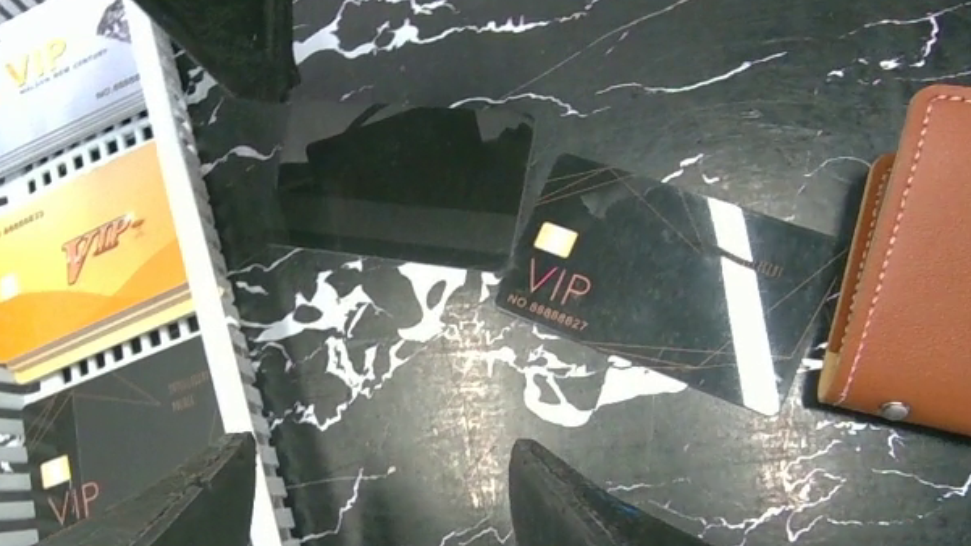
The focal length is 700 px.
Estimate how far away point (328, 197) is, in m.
0.24
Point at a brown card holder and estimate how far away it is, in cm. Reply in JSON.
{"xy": [957, 348], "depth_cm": 16.6}
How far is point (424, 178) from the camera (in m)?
0.23
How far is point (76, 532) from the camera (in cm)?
9.4
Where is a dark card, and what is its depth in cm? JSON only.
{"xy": [666, 275], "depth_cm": 20.3}
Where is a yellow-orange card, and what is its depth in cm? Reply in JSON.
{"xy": [81, 257], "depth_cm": 23.6}
